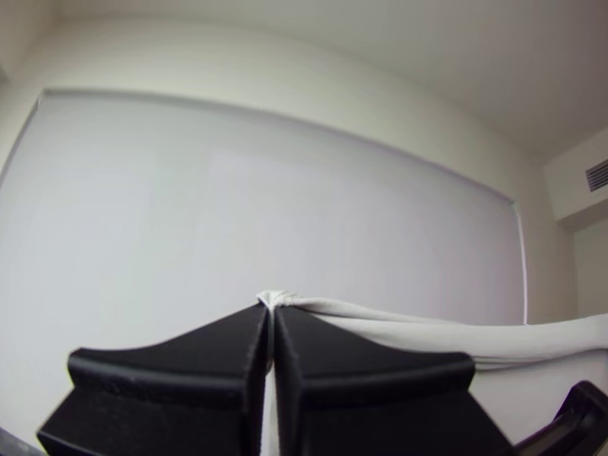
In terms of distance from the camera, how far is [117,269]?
20.59 inches

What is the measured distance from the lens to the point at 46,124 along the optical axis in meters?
0.543

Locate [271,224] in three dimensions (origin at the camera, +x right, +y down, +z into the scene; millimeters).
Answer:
(-73, -9, 655)

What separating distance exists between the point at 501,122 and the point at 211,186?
1362 mm

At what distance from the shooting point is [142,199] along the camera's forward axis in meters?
0.581

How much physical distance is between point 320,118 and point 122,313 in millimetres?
709

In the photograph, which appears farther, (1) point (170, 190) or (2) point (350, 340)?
(1) point (170, 190)

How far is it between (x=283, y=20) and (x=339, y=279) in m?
0.892

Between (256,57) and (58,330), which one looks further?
(256,57)

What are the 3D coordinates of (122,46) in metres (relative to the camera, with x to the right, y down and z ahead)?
(-0.572, -0.610, 0.681)

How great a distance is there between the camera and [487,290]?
0.816 m

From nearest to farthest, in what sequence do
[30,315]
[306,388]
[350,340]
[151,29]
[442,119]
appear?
[306,388], [350,340], [30,315], [151,29], [442,119]

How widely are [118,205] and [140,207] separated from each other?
5.5 cm

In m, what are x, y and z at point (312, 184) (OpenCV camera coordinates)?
(0.020, -0.107, 0.717)

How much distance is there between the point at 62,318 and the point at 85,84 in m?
0.666

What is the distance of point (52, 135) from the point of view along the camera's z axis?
0.542 meters

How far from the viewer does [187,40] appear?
0.754 m

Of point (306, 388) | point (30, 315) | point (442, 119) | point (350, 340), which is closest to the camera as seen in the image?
point (306, 388)

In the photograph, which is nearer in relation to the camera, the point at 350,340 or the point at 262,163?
the point at 350,340

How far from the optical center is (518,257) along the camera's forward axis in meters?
0.923

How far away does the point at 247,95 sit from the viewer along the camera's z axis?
0.744 meters

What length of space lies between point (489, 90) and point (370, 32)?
23.70 inches

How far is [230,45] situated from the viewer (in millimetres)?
792
